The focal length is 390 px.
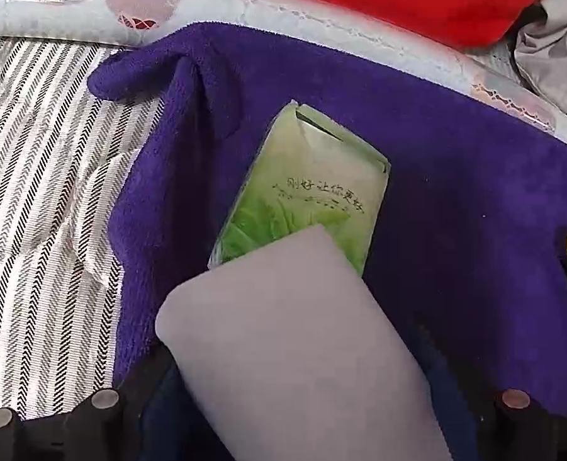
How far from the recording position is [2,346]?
12.0cm

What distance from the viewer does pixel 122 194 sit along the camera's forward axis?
0.13 meters

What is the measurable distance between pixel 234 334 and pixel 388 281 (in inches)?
3.88

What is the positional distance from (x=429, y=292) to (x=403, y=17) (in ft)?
0.61

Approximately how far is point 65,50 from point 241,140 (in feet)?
0.37

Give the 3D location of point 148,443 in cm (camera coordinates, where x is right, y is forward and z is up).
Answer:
(-2.9, 6.8, -4.4)

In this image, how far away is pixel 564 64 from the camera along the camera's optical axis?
23.1 centimetres

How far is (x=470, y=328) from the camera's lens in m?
0.18

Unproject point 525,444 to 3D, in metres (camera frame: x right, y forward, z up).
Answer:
(0.046, 0.056, -0.042)

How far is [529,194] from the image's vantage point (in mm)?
215

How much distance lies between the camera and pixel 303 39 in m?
0.16

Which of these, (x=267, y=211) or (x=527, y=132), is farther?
(x=527, y=132)

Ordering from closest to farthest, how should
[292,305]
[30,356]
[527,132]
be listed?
1. [292,305]
2. [30,356]
3. [527,132]

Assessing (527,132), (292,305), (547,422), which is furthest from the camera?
(527,132)

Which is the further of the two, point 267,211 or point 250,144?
point 250,144

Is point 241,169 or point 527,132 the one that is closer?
point 241,169

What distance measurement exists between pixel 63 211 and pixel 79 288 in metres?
0.03

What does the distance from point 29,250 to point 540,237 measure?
285mm

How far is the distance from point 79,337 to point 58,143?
86mm

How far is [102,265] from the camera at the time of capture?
0.14 m

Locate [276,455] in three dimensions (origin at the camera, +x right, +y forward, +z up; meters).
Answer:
(-0.002, 0.082, -0.054)

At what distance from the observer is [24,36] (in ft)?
0.49

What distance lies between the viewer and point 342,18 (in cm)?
17.5
